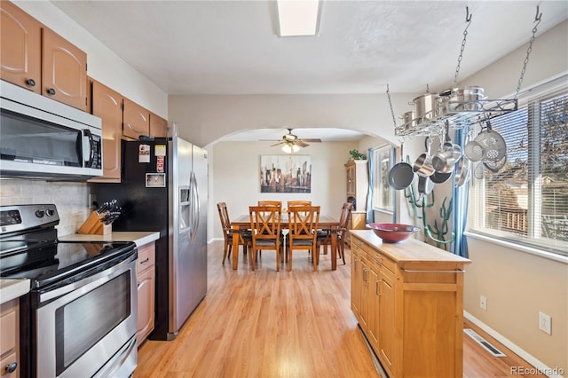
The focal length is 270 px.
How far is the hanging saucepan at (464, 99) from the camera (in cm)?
158.1
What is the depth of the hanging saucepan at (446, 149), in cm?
198.3
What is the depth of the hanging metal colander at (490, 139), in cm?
182.2
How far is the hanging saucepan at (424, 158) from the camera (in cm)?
214.9
